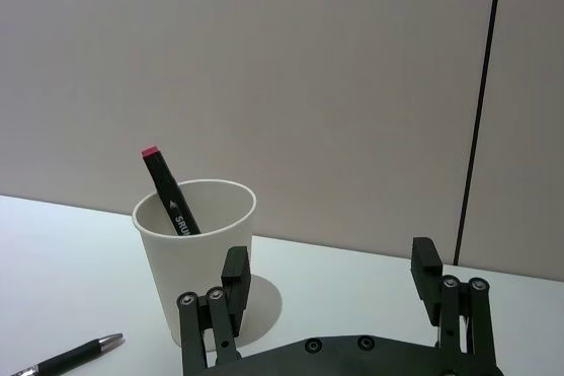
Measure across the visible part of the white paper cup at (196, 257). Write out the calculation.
Real span ≈ 7.5 cm
Endpoints: (152, 272), (251, 239)
Span in pixels = √((251 − 152)² + (272 − 239)²) = 104 px
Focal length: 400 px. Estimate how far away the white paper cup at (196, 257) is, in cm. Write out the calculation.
Distance from the camera = focal length × real span / span in pixels = 400 × 7.5 / 104 = 28.8 cm
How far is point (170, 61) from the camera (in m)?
0.422
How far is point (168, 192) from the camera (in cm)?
31.4
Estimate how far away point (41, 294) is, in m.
0.375
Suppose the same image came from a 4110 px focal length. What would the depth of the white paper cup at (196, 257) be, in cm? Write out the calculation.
Distance from the camera = focal length × real span / span in pixels = 4110 × 7.5 / 104 = 296.4 cm
